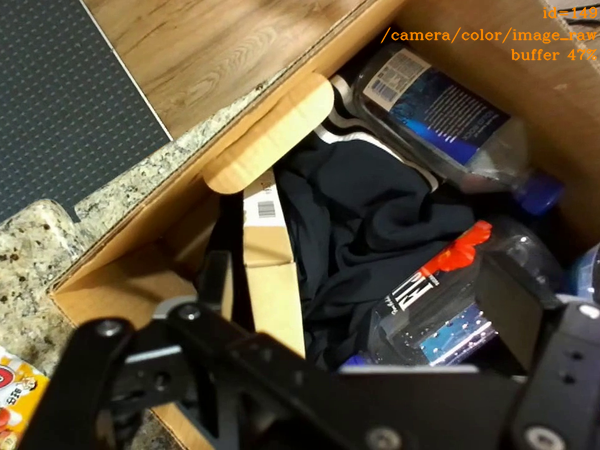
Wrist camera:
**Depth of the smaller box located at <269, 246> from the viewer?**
approx. 254 millimeters

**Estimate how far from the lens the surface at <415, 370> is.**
approx. 100 millimeters

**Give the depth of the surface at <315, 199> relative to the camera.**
approx. 414 millimeters

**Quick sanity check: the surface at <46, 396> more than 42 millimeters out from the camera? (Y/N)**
Y

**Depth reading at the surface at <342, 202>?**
approx. 398 millimeters

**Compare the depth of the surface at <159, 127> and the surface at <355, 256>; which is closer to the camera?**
the surface at <355, 256>

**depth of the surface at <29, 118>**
approx. 1287 millimeters

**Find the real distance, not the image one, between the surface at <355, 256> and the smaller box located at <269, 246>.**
approx. 153 millimeters

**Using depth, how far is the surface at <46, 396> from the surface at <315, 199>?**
approx. 341 millimeters

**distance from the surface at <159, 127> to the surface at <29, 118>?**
approx. 378 millimeters

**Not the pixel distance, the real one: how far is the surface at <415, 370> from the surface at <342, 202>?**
approx. 303 millimeters

